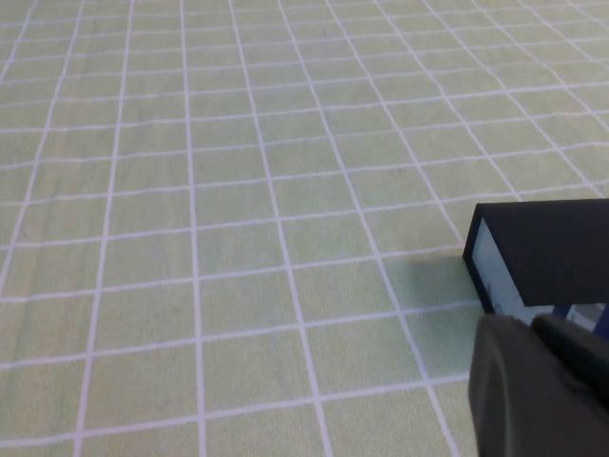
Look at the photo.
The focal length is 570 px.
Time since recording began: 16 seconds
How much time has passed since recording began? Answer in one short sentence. 16 seconds have passed since recording began.
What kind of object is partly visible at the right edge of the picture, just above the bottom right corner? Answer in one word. Box
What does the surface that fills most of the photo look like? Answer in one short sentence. It is a pale green surface with a grid of light lines.
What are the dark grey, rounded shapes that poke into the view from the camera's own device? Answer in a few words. The gripper's fingers
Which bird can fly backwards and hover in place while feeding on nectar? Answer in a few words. The hummingbird
How far back from the lens is the point at 255,173? Roughly is fine. That's 374 millimetres.
